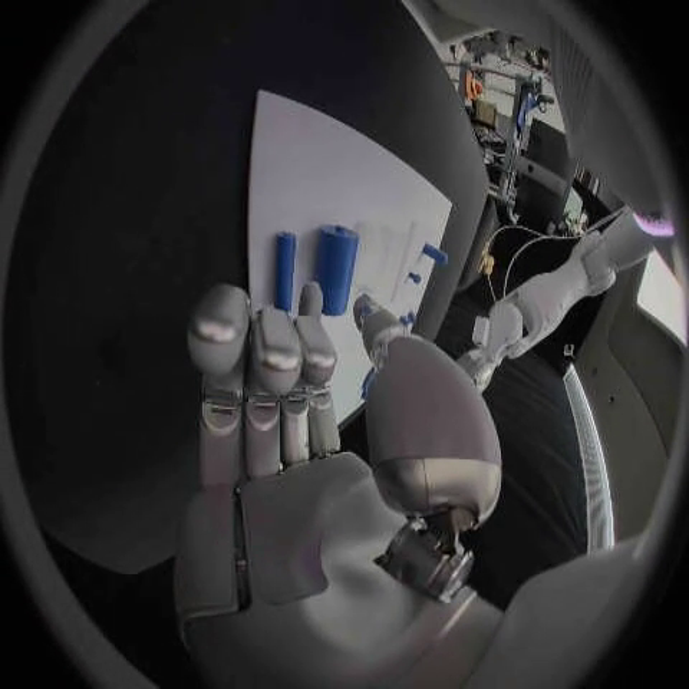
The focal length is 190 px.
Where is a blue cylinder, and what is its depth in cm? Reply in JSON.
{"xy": [338, 244], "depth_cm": 13.4}
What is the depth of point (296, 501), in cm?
6.5
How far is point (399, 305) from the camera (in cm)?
32.6
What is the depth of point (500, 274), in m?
2.178
